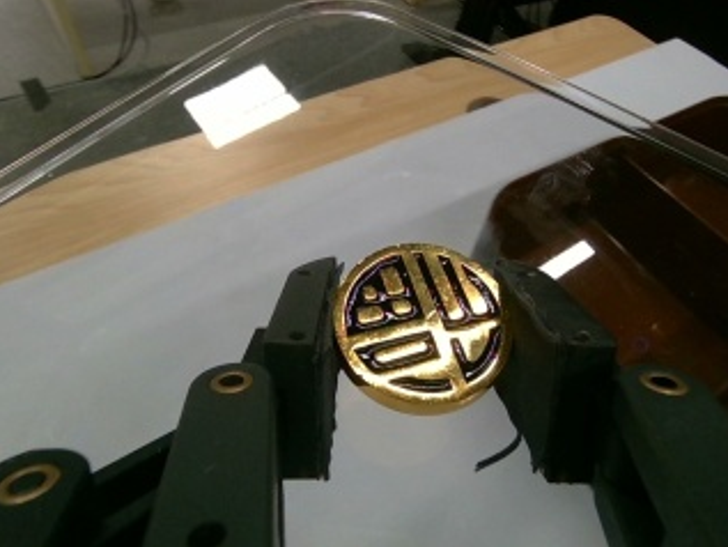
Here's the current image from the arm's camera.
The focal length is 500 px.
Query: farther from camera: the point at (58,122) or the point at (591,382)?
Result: point at (58,122)
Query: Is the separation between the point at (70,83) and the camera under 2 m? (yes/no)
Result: yes
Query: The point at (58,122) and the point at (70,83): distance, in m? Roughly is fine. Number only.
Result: 0.18
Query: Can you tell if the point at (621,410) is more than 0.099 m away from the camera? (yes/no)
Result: no
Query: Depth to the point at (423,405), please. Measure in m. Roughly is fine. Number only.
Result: 0.08
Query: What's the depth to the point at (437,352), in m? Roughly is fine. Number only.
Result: 0.08
